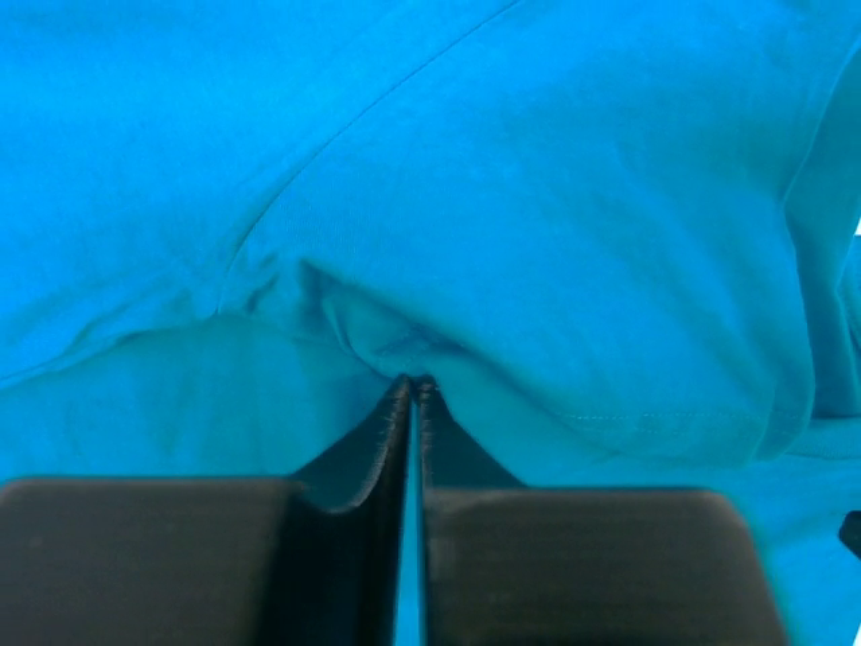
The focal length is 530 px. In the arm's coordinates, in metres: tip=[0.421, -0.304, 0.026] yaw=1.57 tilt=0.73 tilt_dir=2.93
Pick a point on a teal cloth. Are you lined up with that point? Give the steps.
Teal cloth: pixel (579, 211)
Spot straight below the gripper: (405, 403)
Offset right in the picture ≈ 0.051 m
Offset up in the picture ≈ 0.058 m
Picture right, in the arm's axes = (cos(yaw), sin(yaw)) = (cos(1.57), sin(1.57)) = (0.001, 1.000)
Picture up, in the arm's axes = (-sin(yaw), cos(yaw)) = (-1.000, 0.001)
Move = offset right · picture right + offset up · picture up = 0.051 · (0.001, 1.000) + 0.058 · (-1.000, 0.001) = (-0.058, 0.051) m
New position = tip + move = (0.421, -0.304) + (-0.058, 0.051) = (0.363, -0.253) m
Length of the move = √((-0.058)² + 0.051²) = 0.077 m
Lined up (within 0.02 m)? 0.077 ≥ 0.02, so no
